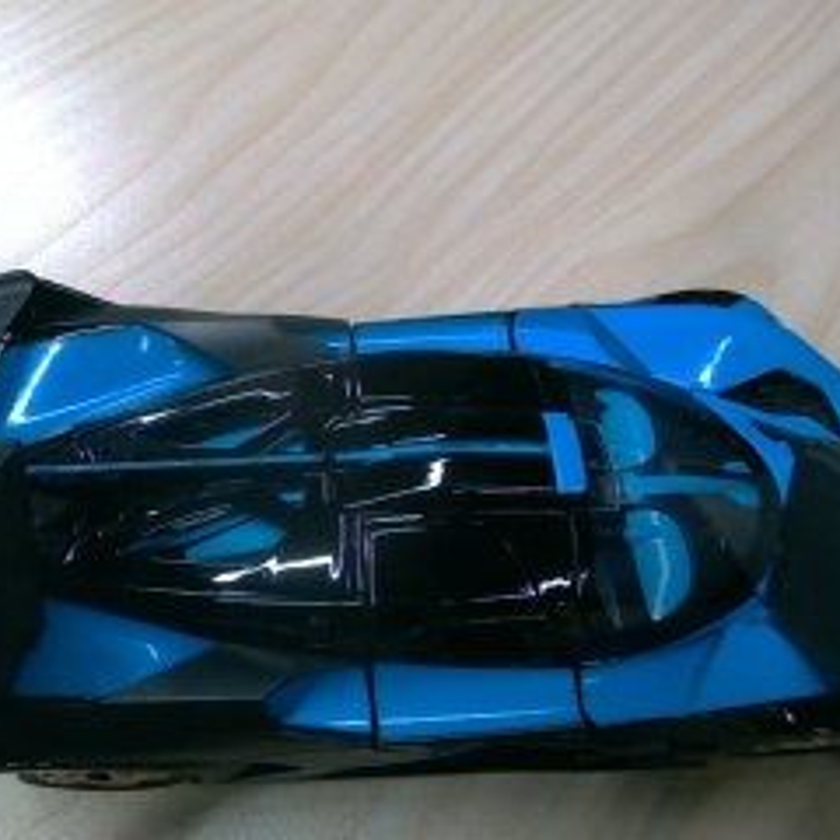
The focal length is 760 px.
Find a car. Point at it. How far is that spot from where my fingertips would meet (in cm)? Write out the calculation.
Where the fingertips would meet: pixel (394, 470), depth ≈ 11.4 cm
Car: pixel (407, 530), depth ≈ 8.4 cm
Ahead = object depth - fingertip depth = 8.4 - 11.4 = -3.0 cm
Right of the fingertips ≈ -0.1 cm
Down from the fingertips ≈ 0.5 cm
Straight-line distance = √(ahead² + right² + down²) = √((-3.0)² + (-0.1)² + 0.5²) = 3.0 cm
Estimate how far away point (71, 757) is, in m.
0.080
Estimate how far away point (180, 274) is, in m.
0.157
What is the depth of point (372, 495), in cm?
8.6
